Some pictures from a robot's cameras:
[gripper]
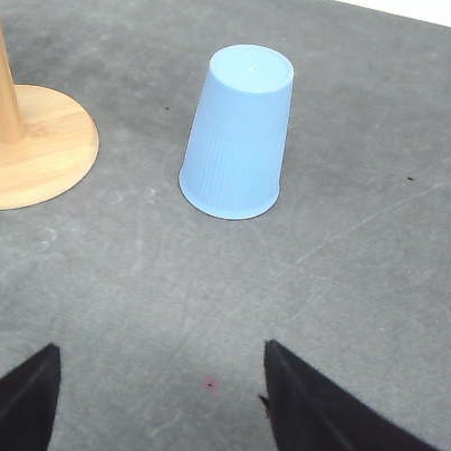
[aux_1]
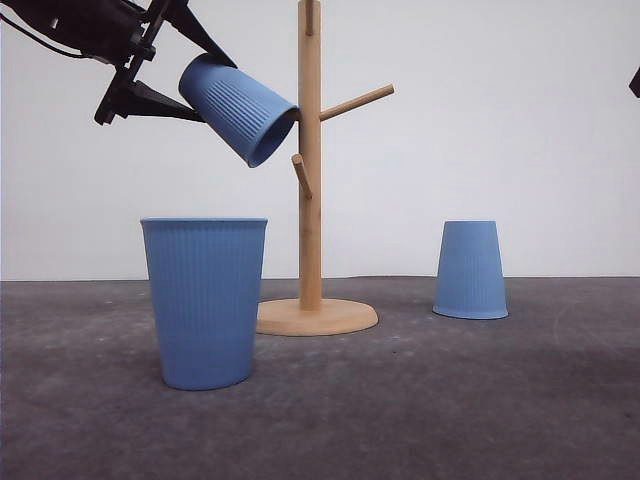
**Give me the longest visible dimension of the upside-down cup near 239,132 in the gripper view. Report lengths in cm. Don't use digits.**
Thirteen centimetres

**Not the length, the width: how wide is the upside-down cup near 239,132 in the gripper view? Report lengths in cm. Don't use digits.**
Seven centimetres

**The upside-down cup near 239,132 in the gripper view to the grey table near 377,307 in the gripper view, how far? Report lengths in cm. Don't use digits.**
Fifteen centimetres

